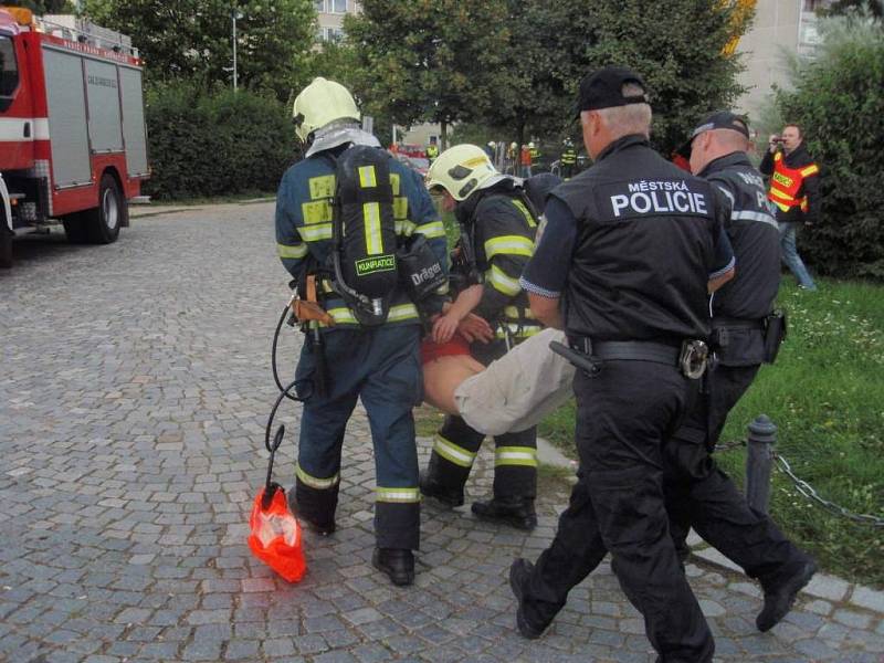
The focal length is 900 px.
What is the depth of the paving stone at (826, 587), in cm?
365.0
